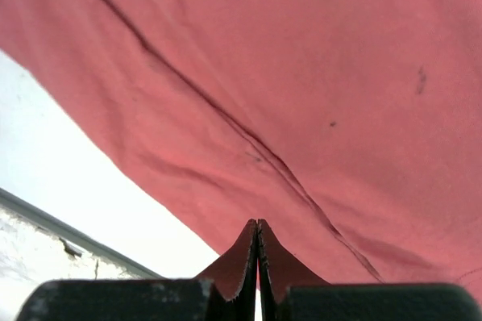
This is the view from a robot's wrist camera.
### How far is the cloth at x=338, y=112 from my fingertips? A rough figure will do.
approx 9 centimeters

